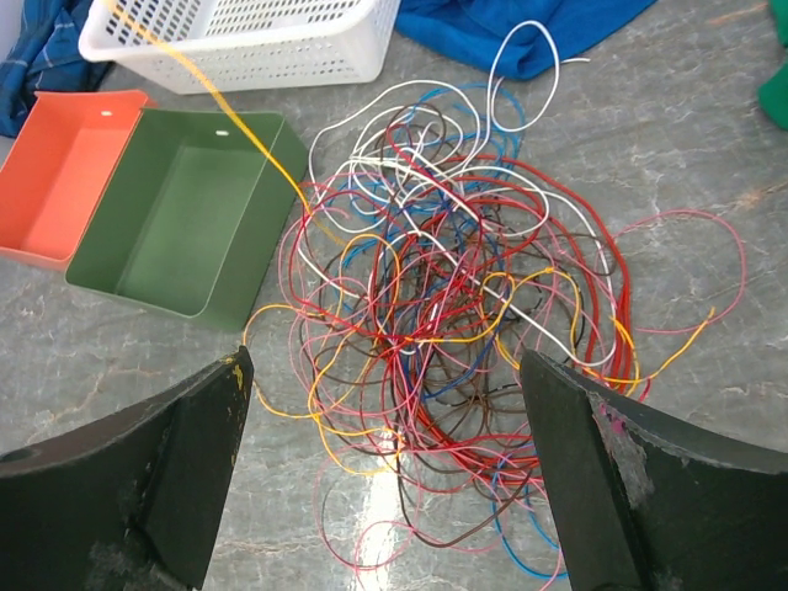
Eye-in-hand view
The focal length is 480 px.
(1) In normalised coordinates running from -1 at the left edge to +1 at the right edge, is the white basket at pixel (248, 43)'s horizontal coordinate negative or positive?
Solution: Negative
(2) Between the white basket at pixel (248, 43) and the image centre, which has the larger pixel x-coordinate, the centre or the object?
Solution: The centre
